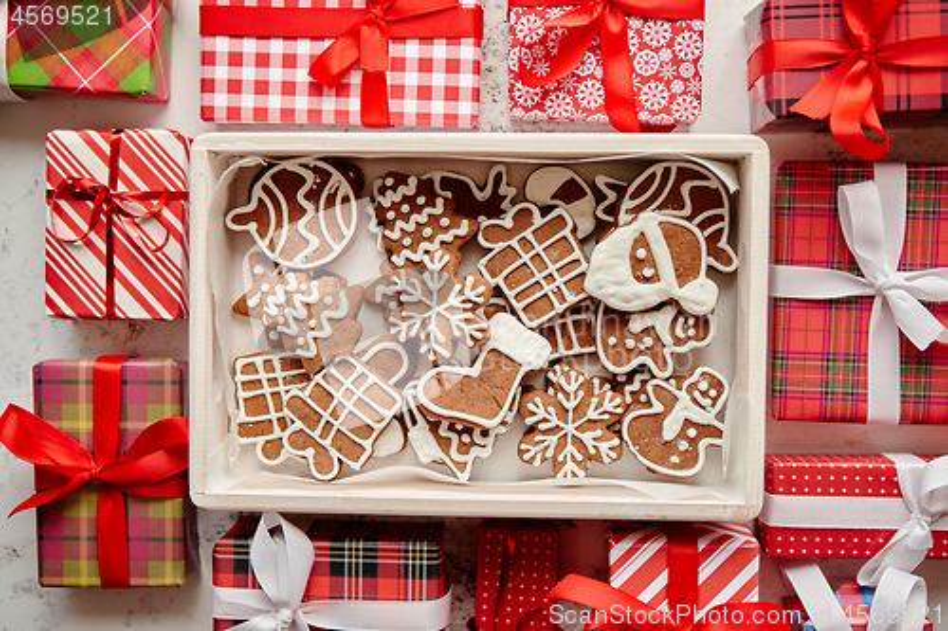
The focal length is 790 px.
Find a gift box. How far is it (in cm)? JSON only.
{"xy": [332, 575], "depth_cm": 50.8}
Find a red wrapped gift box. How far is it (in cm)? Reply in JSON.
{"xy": [116, 224], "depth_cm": 51.4}
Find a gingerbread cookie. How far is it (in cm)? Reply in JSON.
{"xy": [347, 410], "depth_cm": 48.3}
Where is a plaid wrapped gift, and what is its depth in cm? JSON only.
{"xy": [346, 563], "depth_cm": 50.8}
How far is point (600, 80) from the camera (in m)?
0.504
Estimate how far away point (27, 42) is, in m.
0.510
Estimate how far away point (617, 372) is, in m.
0.482
